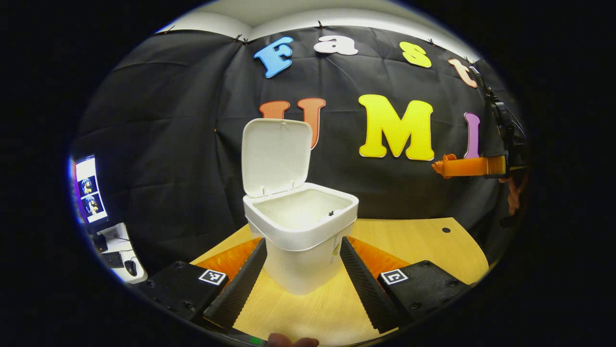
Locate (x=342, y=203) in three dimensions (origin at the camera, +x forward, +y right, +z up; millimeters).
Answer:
(349, 82, -66)

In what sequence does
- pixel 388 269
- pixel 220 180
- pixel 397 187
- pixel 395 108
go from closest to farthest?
pixel 388 269
pixel 395 108
pixel 397 187
pixel 220 180

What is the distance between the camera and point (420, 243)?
0.434 metres

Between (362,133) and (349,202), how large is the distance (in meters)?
0.380

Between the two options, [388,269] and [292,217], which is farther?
[292,217]

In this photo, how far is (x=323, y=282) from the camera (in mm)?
320

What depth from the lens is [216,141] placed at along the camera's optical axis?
69.9 cm

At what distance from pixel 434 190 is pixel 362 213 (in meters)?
0.378

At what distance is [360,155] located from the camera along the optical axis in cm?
59.5

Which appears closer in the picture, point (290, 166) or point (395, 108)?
point (290, 166)

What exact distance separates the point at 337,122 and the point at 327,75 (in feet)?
0.879

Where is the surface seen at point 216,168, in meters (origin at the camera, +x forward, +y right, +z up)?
(0.725, -0.489, 0.056)

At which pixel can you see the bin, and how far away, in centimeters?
[301,260], 22.0 centimeters

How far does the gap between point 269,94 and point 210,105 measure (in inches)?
13.13

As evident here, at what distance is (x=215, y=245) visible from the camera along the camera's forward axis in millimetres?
752

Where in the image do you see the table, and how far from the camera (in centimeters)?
(423,241), 44.0 centimeters

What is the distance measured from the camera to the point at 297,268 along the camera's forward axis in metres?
0.229

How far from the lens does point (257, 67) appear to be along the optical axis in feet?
1.949

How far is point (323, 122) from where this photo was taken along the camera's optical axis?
1.965ft
